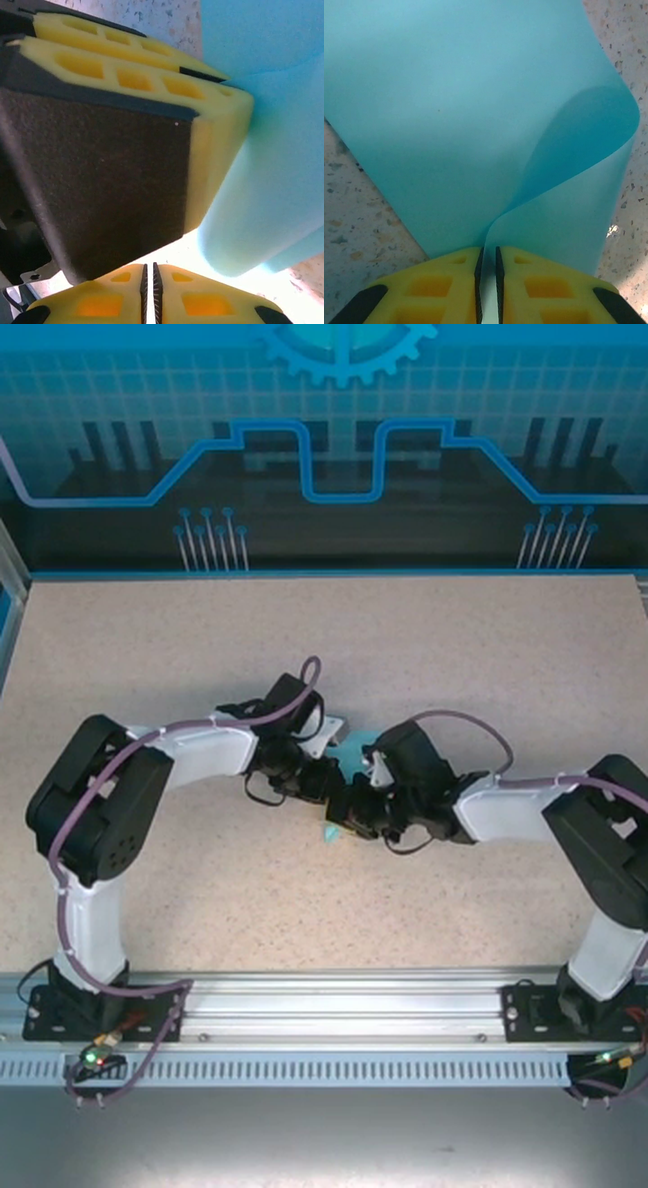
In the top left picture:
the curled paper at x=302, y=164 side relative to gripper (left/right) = right
